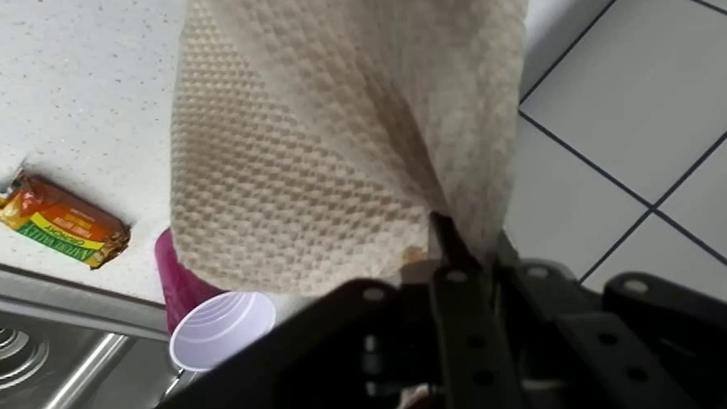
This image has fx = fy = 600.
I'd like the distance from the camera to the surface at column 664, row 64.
62 cm.
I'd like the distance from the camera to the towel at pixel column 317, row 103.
16 cm.
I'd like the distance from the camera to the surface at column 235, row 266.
19 cm.
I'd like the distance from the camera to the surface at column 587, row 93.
66 cm.
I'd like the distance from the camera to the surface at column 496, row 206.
14 cm.
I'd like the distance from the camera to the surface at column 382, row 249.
18 cm.
